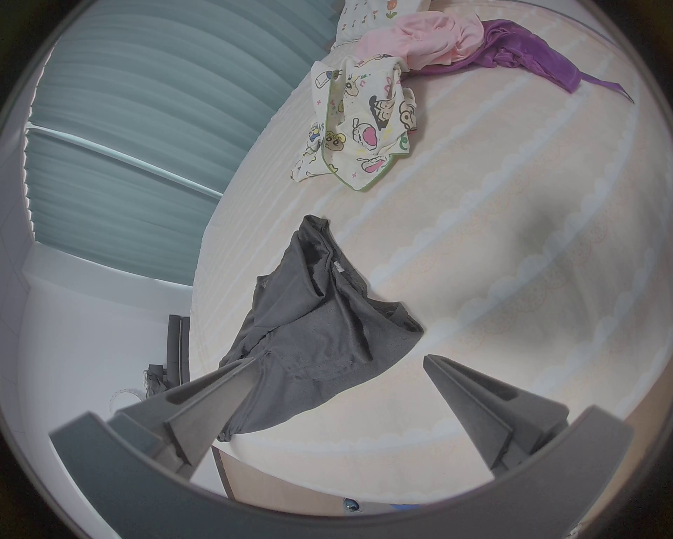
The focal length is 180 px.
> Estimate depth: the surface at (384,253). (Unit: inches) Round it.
7
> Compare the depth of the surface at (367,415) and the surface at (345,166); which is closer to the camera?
surface at (367,415)
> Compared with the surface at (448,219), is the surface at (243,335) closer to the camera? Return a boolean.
false
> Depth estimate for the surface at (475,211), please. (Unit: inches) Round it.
5
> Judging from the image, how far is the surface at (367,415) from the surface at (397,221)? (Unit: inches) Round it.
8
